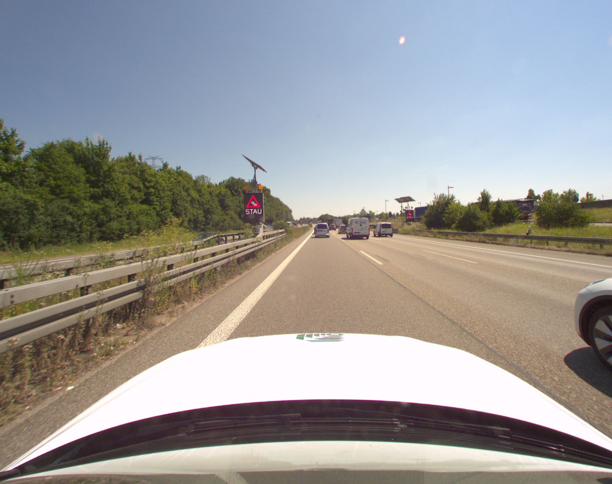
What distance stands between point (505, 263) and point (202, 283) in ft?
35.4

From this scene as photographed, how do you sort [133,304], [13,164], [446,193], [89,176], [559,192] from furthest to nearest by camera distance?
[559,192], [446,193], [89,176], [13,164], [133,304]

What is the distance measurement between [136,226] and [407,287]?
44510 millimetres

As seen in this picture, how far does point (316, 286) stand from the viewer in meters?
7.54

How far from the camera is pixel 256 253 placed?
14204 mm

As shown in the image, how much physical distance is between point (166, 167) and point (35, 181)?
1468 inches

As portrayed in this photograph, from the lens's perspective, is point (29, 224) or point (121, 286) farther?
point (29, 224)

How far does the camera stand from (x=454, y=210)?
38858 mm

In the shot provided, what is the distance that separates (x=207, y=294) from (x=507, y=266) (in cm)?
1010

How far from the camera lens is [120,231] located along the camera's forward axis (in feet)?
128

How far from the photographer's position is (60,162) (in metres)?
32.2

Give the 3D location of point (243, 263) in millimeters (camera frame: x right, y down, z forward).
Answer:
(-2475, 849, 11844)

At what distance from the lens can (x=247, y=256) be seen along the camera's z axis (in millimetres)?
12985

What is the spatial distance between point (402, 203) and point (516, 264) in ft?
151

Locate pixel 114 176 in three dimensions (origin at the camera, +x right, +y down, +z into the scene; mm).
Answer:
(-24961, -8563, 38470)

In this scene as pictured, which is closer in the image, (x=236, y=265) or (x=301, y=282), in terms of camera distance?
(x=301, y=282)

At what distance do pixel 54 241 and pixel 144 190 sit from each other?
1777 centimetres

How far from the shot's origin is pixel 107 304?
13.8 ft

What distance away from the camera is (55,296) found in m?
3.72

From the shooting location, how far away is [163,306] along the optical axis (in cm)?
548

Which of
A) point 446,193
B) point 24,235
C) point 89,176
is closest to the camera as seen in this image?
point 24,235

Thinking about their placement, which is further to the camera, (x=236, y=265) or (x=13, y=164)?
(x=13, y=164)

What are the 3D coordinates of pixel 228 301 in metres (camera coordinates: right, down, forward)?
(-1.61, 1.22, 6.27)
